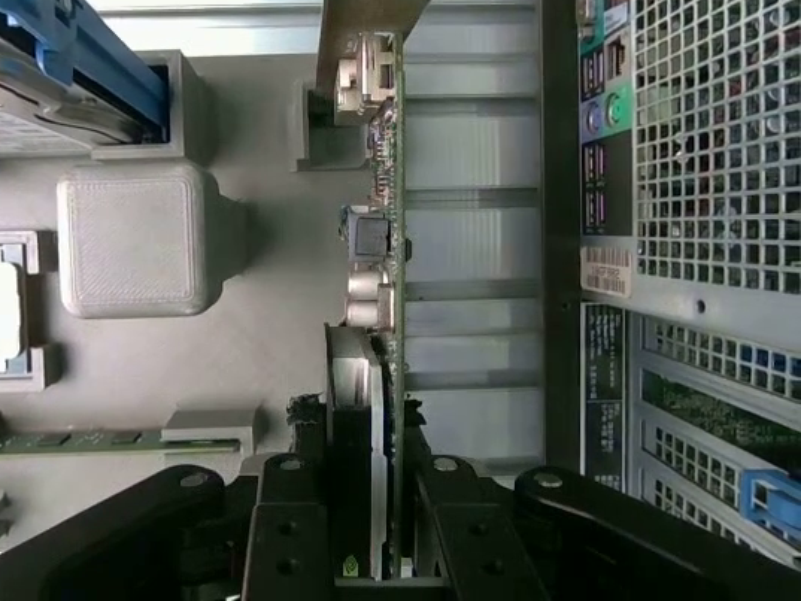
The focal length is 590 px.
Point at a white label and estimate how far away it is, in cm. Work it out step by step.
Location: (607, 266)
Edge pixels: (604, 293), (607, 248)
Size in pixels = √((607 − 604)² + (293 − 248)²) = 45 px
Physical size ≈ 1.7 cm
Distance from the camera = focal length × physical size ÷ size in pixels = 590 × 1.7 ÷ 45 = 22.3 cm
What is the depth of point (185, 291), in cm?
10.9
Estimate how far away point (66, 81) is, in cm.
13.0
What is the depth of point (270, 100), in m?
0.246
